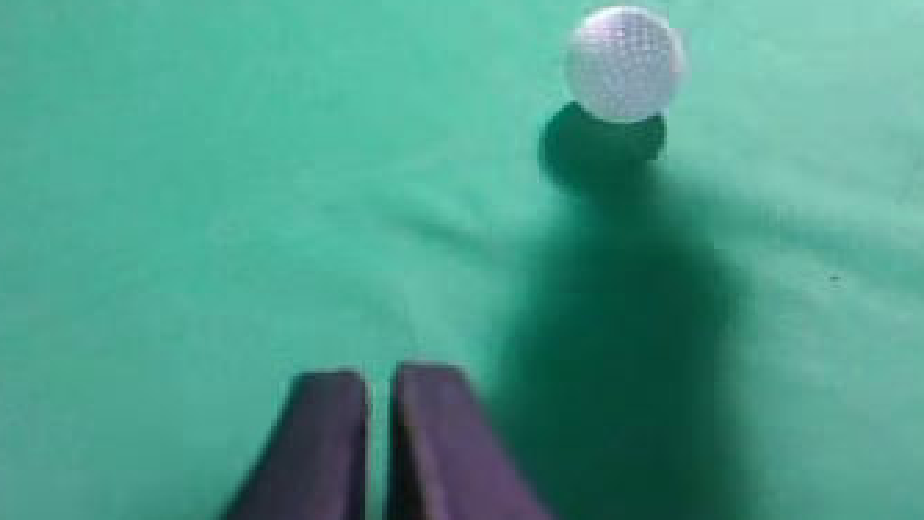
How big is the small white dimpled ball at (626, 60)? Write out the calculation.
Real size ~ 3.9 cm
Endpoints: (626, 6), (626, 123)
Apparent size = 123 - 6 = 117 px
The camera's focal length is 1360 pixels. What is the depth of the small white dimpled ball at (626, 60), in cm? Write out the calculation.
Depth = focal length * real size / apparent size = 1360 * 3.9 / 117 = 45.3 cm
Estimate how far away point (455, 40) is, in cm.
51.9
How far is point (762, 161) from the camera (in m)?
0.453
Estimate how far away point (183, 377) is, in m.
0.411
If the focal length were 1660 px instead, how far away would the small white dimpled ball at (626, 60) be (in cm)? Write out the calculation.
Depth = focal length * real size / apparent size = 1660 * 3.9 / 117 = 55.3 cm
